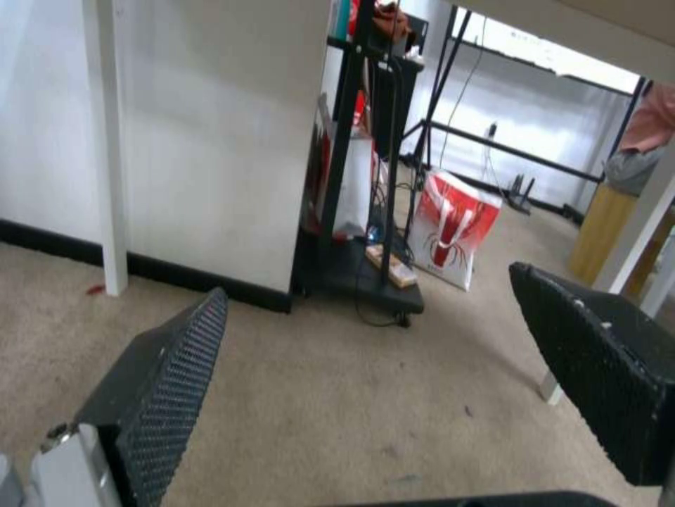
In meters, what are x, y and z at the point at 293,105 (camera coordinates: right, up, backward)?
(-0.099, 0.263, -0.773)

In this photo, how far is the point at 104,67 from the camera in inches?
25.58

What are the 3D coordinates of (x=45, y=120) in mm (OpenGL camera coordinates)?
(-668, 243, -770)

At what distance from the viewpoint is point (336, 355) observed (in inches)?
34.81

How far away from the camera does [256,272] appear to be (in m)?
0.92

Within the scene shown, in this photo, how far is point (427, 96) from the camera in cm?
256.8

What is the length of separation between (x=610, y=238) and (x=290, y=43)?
1.83 meters

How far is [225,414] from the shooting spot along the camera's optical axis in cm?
67.3

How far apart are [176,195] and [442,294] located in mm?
938

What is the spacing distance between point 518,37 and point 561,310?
2742 millimetres

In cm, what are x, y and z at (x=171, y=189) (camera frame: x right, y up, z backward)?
(-40.4, 13.2, -83.1)

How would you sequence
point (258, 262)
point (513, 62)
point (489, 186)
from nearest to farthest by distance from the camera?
point (258, 262) < point (513, 62) < point (489, 186)

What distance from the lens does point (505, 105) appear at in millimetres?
2703

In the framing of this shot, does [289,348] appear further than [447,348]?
No

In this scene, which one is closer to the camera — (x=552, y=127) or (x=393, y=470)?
(x=393, y=470)

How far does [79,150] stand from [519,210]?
2.83 m

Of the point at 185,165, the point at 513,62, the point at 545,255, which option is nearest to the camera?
the point at 185,165

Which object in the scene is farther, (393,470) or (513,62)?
(513,62)

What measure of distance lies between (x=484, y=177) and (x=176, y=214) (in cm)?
266.3

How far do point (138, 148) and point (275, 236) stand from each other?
35.6cm

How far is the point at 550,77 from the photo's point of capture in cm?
263.2

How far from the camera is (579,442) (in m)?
0.88

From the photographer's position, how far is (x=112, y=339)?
737 millimetres
